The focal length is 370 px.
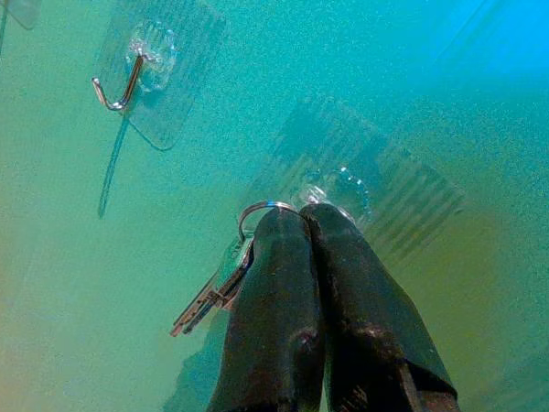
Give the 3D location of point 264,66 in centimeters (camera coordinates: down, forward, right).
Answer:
(-4.4, 11.6, -0.3)

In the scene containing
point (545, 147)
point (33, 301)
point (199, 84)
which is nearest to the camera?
point (545, 147)

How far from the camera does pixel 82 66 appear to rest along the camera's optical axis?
15.8 centimetres

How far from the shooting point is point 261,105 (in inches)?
4.69

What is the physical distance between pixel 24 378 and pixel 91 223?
146 mm

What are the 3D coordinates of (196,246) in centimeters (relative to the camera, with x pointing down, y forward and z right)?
(1.6, 14.4, -3.0)

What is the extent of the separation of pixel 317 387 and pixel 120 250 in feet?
0.431

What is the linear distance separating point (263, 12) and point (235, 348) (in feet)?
0.321

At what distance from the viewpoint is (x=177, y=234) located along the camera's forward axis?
148 millimetres

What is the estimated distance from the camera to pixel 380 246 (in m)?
0.108

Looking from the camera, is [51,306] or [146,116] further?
[51,306]

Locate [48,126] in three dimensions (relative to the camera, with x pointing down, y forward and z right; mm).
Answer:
(-39, 179, -110)

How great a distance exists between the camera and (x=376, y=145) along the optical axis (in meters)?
0.103

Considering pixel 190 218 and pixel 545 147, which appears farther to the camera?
pixel 190 218

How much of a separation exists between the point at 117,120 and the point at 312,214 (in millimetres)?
98

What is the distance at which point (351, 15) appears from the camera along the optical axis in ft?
0.328

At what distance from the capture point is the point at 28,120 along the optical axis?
188mm

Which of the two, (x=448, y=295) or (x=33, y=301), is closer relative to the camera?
(x=448, y=295)

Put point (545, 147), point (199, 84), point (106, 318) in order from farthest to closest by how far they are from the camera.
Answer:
point (106, 318), point (199, 84), point (545, 147)

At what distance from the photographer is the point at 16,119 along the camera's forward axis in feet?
0.634

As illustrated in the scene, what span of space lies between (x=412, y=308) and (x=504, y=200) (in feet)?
0.134

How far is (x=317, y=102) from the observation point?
10.9cm
